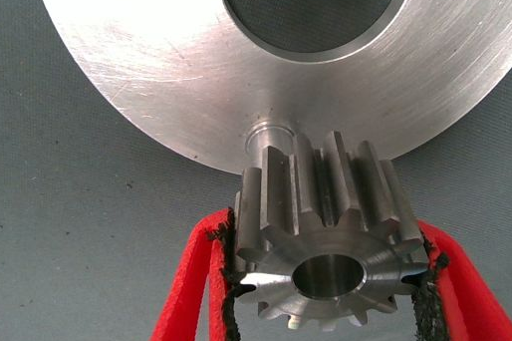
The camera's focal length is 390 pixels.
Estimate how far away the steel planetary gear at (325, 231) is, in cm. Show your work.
Actual span ≈ 3.6 cm
Endpoints: (236, 240), (417, 223)
Span in the image = √((417 - 236)² + (240 - 223)²) = 182 px
Depth = focal length · actual span / span in the image = 390 · 3.6 / 182 = 7.7 cm
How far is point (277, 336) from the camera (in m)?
0.20
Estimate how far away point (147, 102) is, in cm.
11.5
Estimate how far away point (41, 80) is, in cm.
11.2
